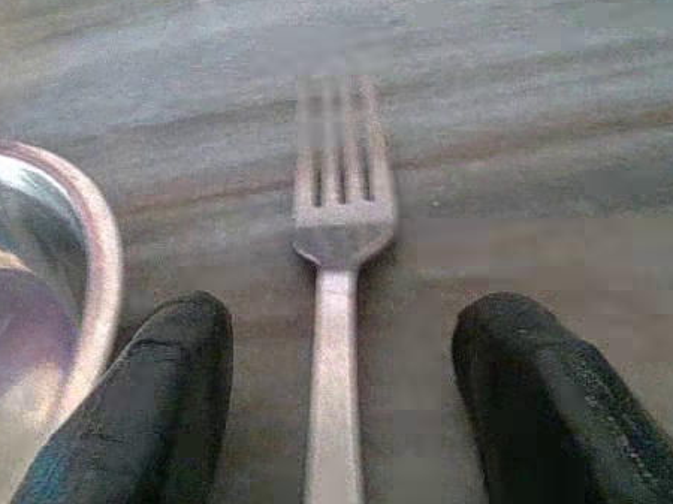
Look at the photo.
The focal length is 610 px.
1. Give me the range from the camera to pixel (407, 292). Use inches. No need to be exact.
approximately 4 inches
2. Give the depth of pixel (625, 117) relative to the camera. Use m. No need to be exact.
approximately 0.13 meters
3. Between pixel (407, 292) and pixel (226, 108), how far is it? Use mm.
approximately 90 millimeters
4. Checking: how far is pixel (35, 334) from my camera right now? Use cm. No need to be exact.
approximately 13 centimeters
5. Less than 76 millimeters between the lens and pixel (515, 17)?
no
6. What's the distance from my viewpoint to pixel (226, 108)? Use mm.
approximately 173 millimeters
